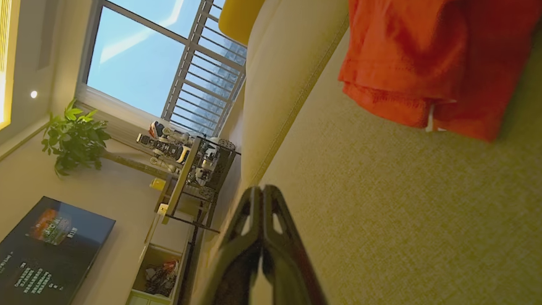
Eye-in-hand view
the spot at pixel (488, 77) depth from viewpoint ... 15.5 centimeters
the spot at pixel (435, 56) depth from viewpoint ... 15.4 centimeters
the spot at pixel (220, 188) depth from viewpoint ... 304.9 centimeters
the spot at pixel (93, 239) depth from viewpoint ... 267.8 centimeters
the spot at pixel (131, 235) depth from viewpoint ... 295.9 centimeters
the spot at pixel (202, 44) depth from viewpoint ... 387.3 centimeters
